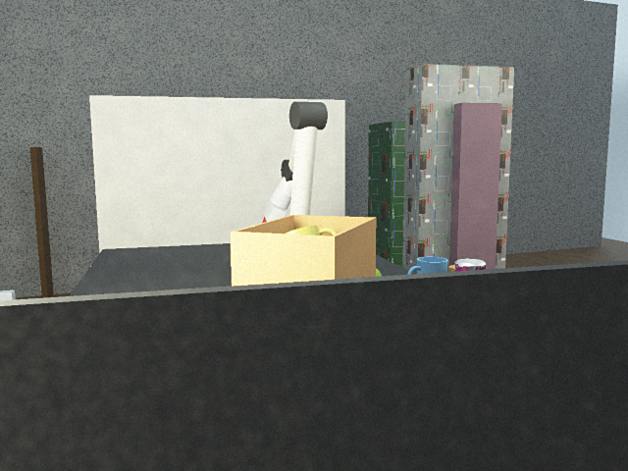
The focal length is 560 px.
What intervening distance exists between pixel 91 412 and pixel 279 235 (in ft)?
1.69

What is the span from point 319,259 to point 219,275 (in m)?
0.77

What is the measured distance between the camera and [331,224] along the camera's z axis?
1.26m

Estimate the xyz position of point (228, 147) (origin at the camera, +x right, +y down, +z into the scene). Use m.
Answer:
(-0.342, -0.350, 2.217)

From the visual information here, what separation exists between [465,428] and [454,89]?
78.11 inches

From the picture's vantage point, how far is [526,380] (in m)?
0.63

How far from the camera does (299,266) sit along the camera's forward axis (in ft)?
3.21

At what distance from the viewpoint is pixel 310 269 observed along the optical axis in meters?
0.97

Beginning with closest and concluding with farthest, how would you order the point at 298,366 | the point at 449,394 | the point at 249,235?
the point at 298,366
the point at 449,394
the point at 249,235

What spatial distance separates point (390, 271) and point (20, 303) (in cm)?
131.7

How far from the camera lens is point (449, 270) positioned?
1348 millimetres

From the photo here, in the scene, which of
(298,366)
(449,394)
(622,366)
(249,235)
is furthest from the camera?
(249,235)

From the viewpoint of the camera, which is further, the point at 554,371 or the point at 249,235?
the point at 249,235

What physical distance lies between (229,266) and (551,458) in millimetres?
1285

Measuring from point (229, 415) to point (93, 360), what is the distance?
140 millimetres

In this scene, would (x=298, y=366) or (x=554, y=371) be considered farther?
(x=554, y=371)

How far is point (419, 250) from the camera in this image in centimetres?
243.4

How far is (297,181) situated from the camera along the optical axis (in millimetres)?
1359

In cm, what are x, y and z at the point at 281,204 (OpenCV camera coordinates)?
(-9.6, -9.1, 163.1)

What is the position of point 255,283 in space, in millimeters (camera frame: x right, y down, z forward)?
(-106, 87, 1013)

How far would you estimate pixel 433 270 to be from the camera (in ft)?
4.44

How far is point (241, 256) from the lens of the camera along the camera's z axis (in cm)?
101.5
